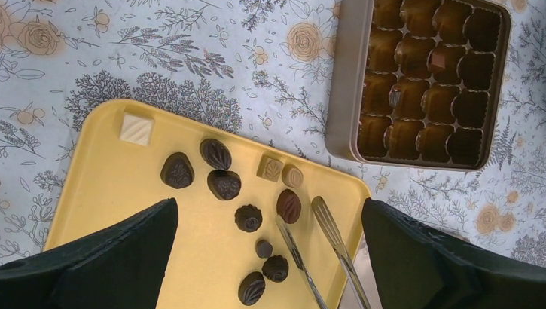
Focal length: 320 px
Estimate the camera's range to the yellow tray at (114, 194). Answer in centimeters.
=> 29.7 centimeters
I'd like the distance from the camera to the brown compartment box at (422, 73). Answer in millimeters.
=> 347 millimeters
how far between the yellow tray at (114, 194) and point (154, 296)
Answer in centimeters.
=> 20.5 centimeters
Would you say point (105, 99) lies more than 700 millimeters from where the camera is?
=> no
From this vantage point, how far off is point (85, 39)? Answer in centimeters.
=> 28.2 centimeters
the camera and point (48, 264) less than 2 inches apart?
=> no
